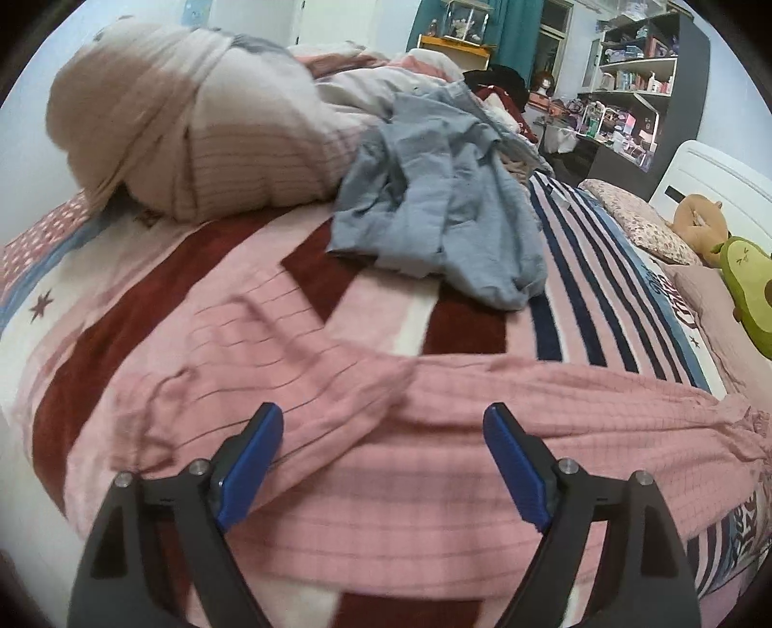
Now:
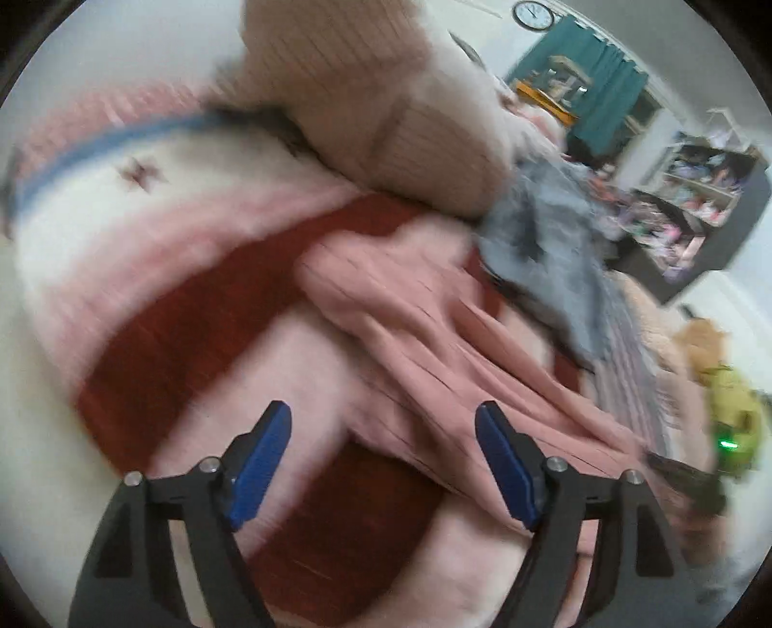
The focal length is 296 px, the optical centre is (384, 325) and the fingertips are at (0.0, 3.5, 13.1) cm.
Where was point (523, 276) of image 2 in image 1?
[360, 237]
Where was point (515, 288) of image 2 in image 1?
[359, 253]
